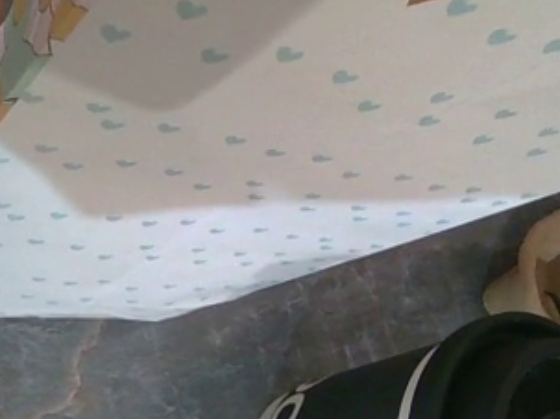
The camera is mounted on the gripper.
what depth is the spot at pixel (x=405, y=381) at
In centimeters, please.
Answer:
22 cm.
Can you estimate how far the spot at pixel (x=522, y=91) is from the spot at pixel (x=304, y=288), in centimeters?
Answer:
23 cm.
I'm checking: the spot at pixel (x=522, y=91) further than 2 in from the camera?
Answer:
Yes.
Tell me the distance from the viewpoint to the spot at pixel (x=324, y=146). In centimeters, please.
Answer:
12 cm.
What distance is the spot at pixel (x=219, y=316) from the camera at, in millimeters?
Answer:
296 mm.
